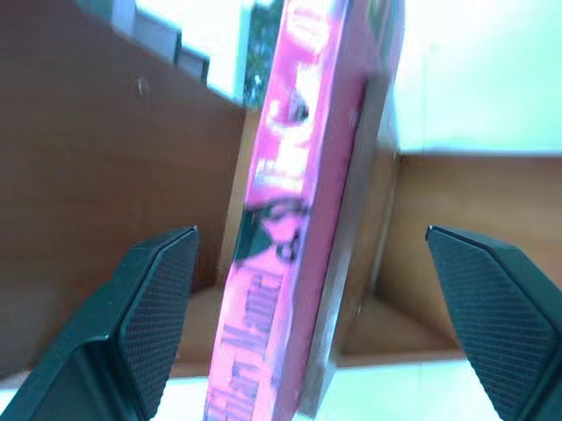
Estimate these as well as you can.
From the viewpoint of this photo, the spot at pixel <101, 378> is 0.060 m away.
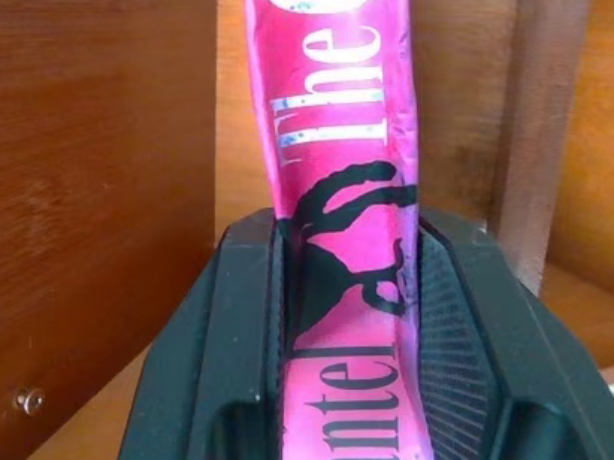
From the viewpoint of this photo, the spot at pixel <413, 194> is 0.087 m away.
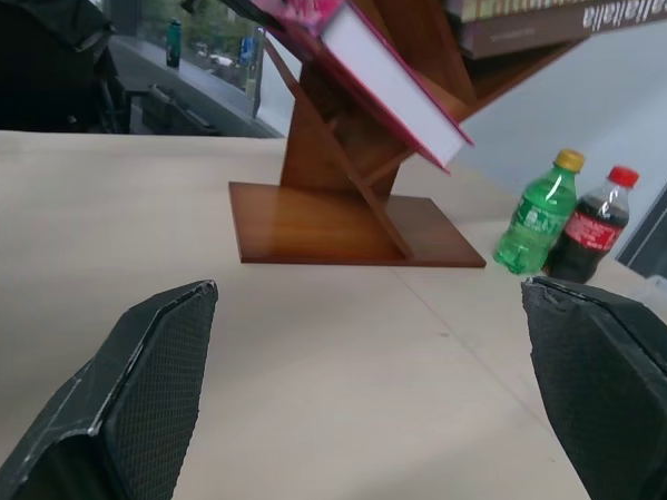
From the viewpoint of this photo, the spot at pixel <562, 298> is 0.085 m away.
